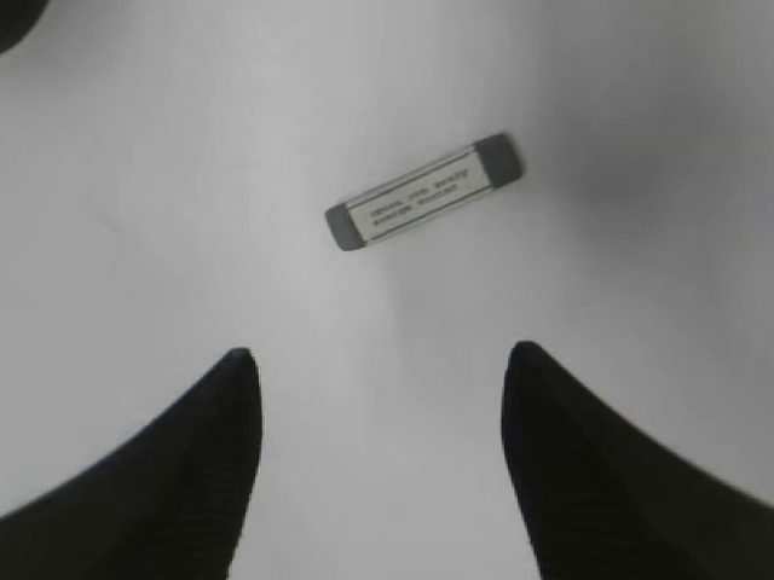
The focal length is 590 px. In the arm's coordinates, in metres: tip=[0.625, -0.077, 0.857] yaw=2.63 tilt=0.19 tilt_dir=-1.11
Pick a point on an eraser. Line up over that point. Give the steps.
Eraser: at (426, 192)
Going straight down, the gripper lands at: (417, 270)
Offset right in the image: about 0.003 m
Offset up in the image: about 0.028 m
Image right, in the arm's axes = (cos(yaw), sin(yaw)) = (cos(2.63), sin(2.63)) = (-0.872, 0.490)
Image up, in the arm's axes = (-sin(yaw), cos(yaw)) = (-0.490, -0.872)
Move = offset right * image right + offset up * image up = 0.003 * (-0.872, 0.490) + 0.028 * (-0.490, -0.872) = (-0.016, -0.023) m
Target = tip + move = (0.625, -0.077) + (-0.016, -0.023) = (0.609, -0.100) m
Distance to move = sqrt((-0.016)^2 + (-0.023)^2) = 0.028 m
Lined up already (within 0.02 m)? 0.028 >= 0.02, so no
